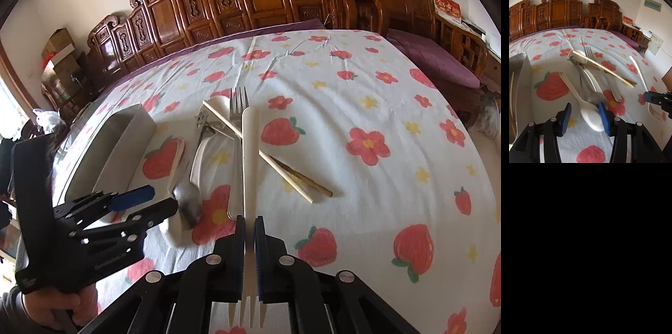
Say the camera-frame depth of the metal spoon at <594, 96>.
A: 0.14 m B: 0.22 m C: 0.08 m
A
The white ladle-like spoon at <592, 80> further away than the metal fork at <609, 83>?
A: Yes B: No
B
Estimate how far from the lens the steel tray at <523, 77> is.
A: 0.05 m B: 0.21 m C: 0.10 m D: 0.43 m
C
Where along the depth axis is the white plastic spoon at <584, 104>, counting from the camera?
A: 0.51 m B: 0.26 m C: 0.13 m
C
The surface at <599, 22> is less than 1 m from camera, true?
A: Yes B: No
A
